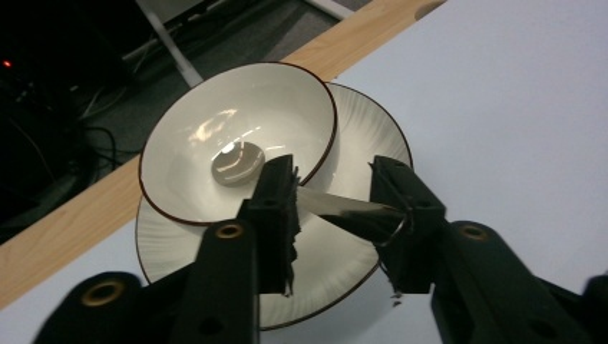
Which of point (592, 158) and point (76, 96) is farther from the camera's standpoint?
point (76, 96)

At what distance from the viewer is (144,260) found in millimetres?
187

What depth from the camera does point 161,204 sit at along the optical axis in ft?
0.519

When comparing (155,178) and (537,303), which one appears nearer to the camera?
(537,303)

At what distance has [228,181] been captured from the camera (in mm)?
205

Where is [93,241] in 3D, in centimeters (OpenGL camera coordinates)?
(-18.6, -6.1, -27.3)

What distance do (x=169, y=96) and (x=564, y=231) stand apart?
1.602 m

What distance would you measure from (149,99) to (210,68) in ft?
1.100

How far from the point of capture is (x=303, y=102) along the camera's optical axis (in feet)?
0.636

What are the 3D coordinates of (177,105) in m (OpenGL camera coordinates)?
(-0.081, 0.043, -0.197)

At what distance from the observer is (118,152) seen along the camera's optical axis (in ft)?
4.476

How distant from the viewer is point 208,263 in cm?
6.3

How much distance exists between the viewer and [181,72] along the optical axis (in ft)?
5.042

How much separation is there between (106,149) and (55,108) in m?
0.312

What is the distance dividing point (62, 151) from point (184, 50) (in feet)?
2.750

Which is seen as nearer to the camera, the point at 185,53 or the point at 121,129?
the point at 121,129

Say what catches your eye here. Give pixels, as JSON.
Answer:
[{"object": "metal spoon", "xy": [333, 205]}]

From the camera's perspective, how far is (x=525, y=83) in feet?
0.752
